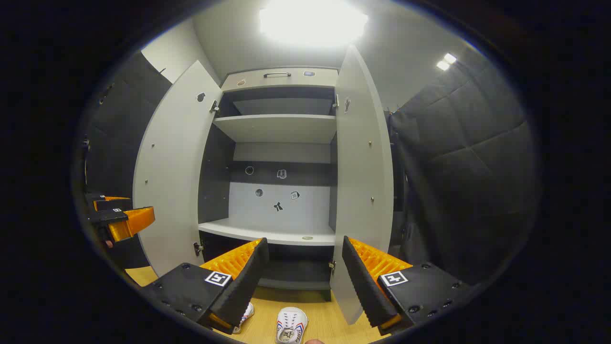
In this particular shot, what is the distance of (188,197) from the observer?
36.8 centimetres

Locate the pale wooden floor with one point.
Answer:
(315, 306)

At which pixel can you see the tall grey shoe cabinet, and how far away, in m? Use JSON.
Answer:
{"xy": [279, 129], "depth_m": 0.583}

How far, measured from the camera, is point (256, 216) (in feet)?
2.171

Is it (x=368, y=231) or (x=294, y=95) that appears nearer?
(x=368, y=231)

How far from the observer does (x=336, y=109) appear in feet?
1.569

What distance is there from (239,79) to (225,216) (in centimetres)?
71.2

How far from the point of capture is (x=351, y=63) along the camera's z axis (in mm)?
273

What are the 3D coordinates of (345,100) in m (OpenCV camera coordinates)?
(0.105, -0.232, 0.358)

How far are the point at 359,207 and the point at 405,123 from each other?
1.109 metres

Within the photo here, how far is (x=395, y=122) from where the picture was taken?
1.095 meters

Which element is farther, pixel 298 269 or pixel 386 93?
pixel 386 93

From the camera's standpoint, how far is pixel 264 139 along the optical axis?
0.689 meters

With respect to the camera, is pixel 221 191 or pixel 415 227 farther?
pixel 415 227

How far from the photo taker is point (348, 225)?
0.303 m

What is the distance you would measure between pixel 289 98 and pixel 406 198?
1.060 meters

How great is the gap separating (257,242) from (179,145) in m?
0.406

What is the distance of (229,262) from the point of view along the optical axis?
0.086 meters

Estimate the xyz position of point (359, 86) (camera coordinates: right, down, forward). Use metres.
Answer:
(0.107, -0.206, 0.247)
